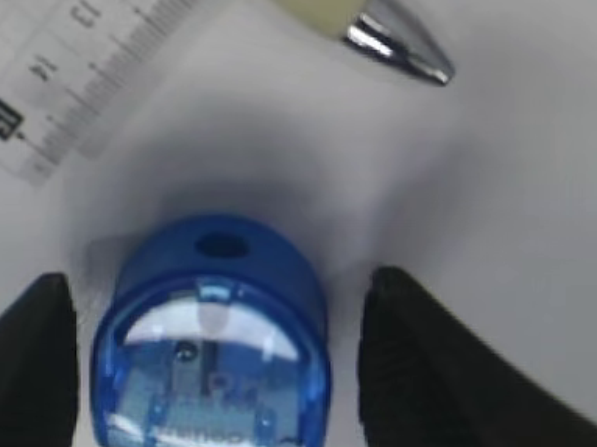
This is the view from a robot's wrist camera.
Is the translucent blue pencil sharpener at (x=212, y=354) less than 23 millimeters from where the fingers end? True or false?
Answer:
True.
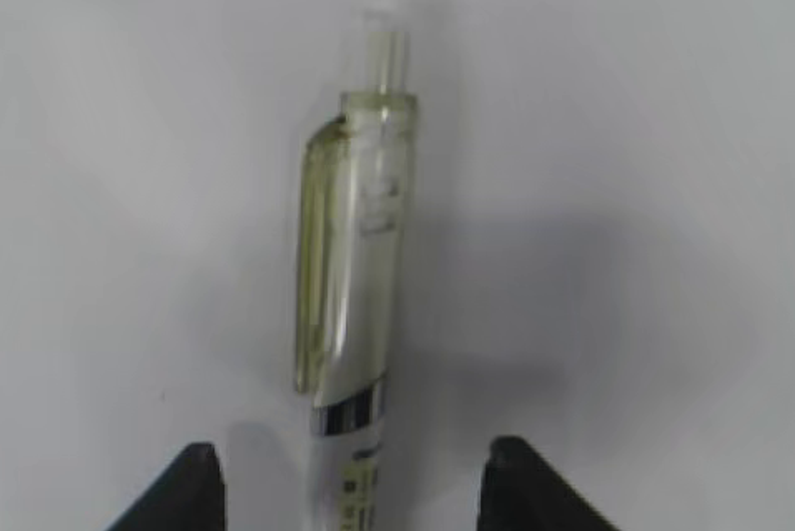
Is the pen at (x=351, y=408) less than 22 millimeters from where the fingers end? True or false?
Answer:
True.
